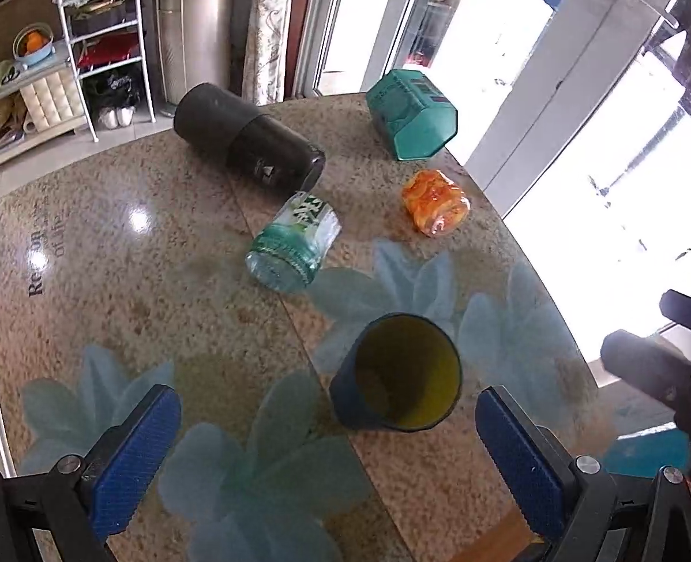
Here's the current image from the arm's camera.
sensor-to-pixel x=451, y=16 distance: 145.3 cm
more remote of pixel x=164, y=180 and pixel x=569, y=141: Pixel x=569, y=141
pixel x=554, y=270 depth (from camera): 149.3 cm
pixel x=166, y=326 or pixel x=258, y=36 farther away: Pixel x=258, y=36
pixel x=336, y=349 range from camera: 32.5 cm
